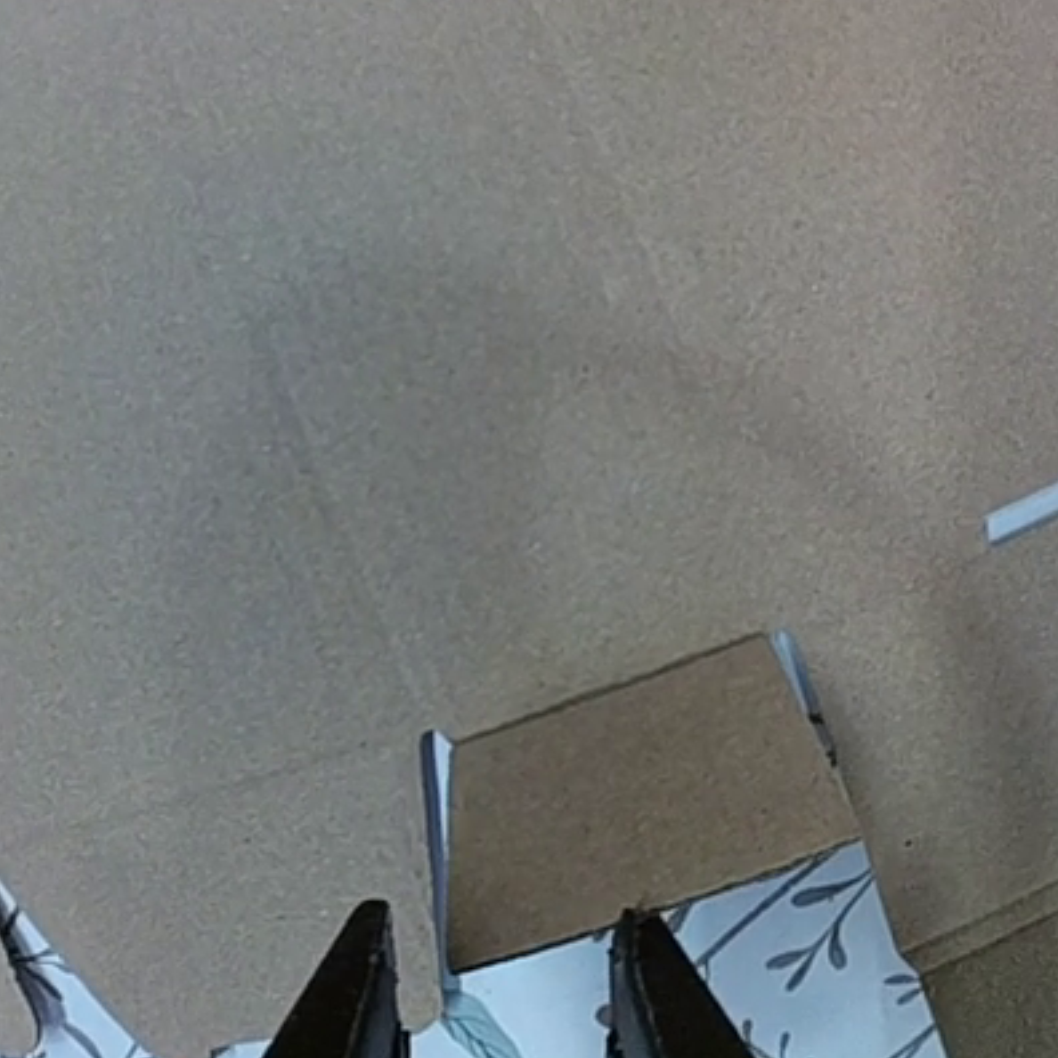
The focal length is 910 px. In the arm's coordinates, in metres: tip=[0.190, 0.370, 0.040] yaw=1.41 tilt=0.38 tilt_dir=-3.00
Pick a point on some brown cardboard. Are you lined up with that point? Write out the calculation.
Brown cardboard: pixel (685, 781)
Where the gripper would land: (501, 938)
Gap right in the image ≈ 0.021 m
Gap up in the image ≈ 0.016 m
Image right, in the arm's axes = (cos(yaw), sin(yaw)) = (cos(1.41), sin(1.41)) = (0.160, 0.987)
Image up, in the arm's axes = (-sin(yaw), cos(yaw)) = (-0.987, 0.160)
Move = gap right × image right + gap up × image up = 0.021 × (0.160, 0.987) + 0.016 × (-0.987, 0.160) = (-0.012, 0.023) m
New position = tip + move = (0.190, 0.370) + (-0.012, 0.023) = (0.178, 0.393) m
Length of the move = √((-0.012)² + 0.023²) = 0.026 m
Lined up (within 0.02 m)? 0.026 ≥ 0.02, so no
